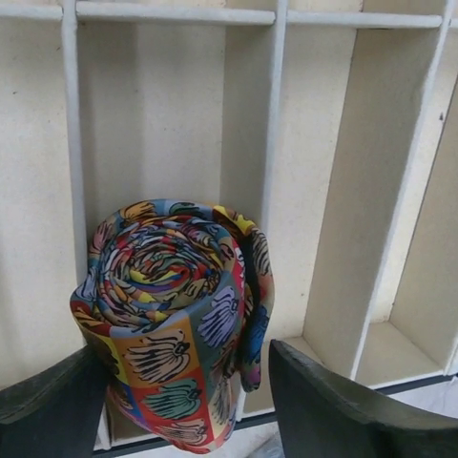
Prompt: Do you know how far the fingertips are from the long multicoloured floral fabric necktie near x=173, y=298 (mm)? Answer in JSON.
Response: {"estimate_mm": 33}

